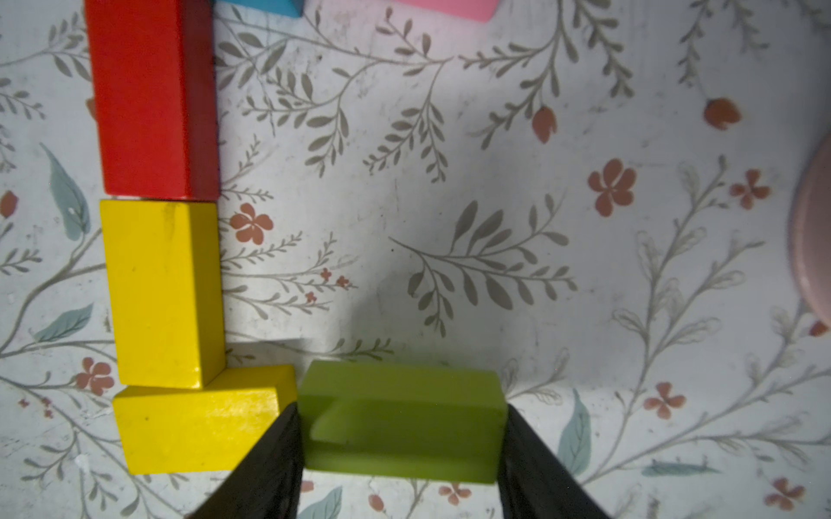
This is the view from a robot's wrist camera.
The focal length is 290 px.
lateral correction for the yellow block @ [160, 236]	left
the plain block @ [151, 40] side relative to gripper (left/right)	left
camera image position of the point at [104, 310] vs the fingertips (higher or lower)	higher
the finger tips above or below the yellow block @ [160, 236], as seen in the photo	below
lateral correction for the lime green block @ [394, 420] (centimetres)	0.3 to the left
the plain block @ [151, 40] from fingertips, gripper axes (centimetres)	7.6 to the left, then 10.2 up, then 4.1 forward
